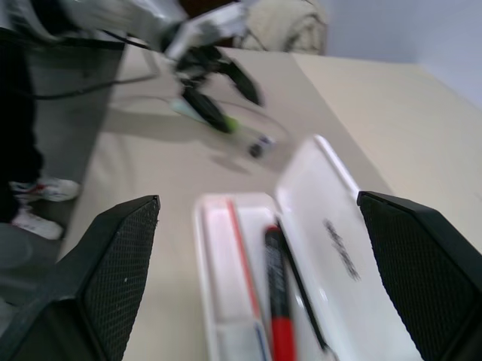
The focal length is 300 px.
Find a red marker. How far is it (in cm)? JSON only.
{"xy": [282, 325], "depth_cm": 23.0}
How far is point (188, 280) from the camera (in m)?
0.261
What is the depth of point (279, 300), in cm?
24.2
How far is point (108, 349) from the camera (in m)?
0.063
